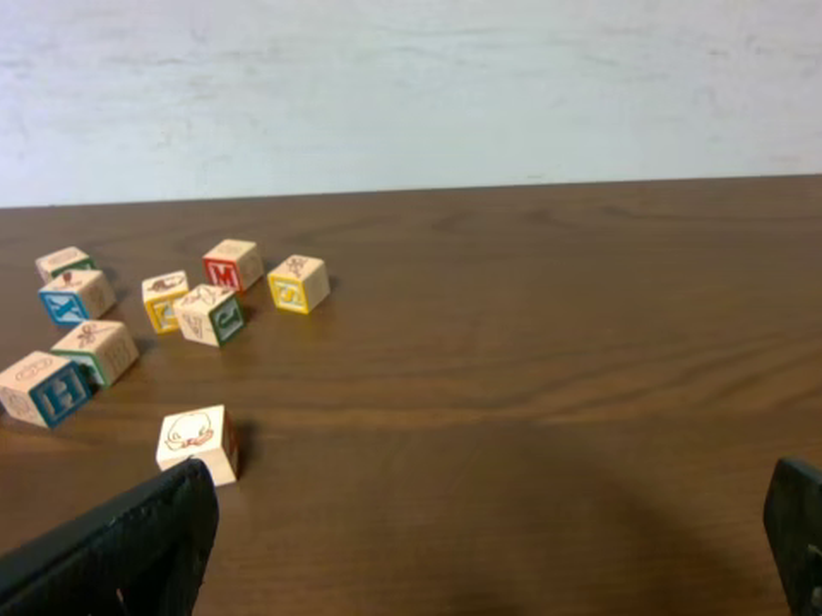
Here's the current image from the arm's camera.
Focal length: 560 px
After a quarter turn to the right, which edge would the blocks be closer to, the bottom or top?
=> Top
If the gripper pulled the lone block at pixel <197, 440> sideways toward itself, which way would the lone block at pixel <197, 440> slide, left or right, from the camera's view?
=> Right
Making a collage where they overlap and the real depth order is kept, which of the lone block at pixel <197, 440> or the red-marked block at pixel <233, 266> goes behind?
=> The red-marked block
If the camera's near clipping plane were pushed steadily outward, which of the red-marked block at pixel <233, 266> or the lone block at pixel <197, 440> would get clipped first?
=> The lone block
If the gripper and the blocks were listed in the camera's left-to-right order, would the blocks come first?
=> Yes
